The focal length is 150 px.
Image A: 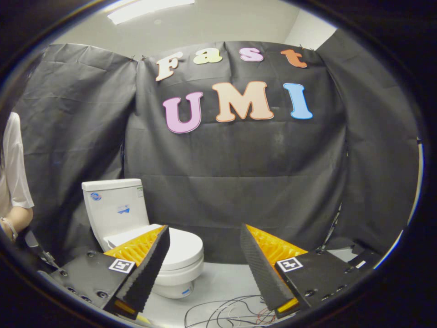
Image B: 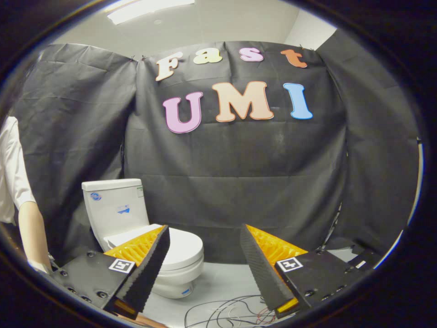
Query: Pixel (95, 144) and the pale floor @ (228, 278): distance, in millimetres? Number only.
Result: 1240
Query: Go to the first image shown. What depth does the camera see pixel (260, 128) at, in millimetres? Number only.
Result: 800
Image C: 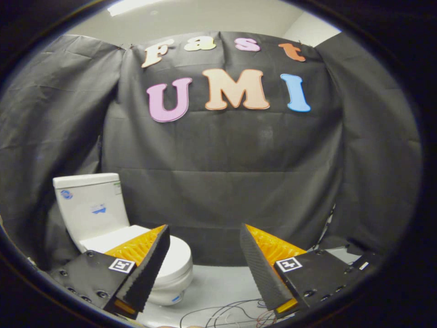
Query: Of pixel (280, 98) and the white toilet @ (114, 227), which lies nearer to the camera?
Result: white toilet @ (114, 227)
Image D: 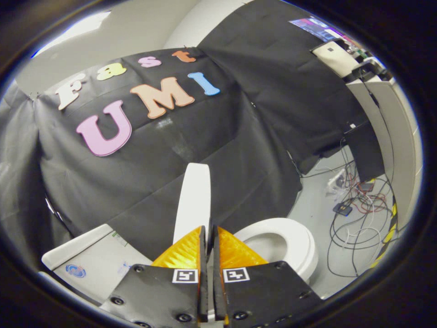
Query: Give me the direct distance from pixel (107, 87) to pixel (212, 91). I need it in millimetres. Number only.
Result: 706
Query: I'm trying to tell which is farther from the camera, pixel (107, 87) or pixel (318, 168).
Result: pixel (318, 168)
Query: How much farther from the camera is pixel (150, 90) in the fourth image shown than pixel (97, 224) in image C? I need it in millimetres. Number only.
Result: 285
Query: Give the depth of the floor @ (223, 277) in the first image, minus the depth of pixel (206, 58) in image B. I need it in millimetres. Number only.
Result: -212
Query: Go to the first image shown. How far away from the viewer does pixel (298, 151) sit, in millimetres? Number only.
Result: 764
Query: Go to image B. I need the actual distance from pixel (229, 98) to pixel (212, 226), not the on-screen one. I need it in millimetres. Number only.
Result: 899
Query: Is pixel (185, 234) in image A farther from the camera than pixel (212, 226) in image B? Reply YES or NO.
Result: NO.
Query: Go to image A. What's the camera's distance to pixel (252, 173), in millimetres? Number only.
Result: 826
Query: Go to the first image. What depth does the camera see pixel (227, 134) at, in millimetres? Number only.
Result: 845
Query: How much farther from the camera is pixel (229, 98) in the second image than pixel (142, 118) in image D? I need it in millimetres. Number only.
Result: 133
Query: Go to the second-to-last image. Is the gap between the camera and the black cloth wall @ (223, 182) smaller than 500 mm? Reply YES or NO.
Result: NO.
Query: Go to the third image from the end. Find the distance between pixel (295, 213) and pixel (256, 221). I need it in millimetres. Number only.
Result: 246
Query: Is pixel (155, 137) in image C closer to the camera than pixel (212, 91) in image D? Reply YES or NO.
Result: YES.
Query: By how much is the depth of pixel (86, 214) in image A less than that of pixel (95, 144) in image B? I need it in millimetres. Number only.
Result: 162
